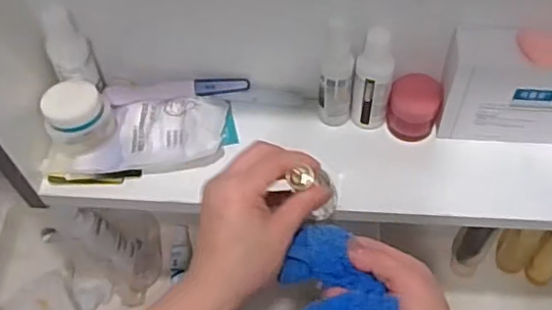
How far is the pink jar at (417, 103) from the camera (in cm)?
54.5
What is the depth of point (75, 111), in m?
0.499
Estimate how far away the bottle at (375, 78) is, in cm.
52.0
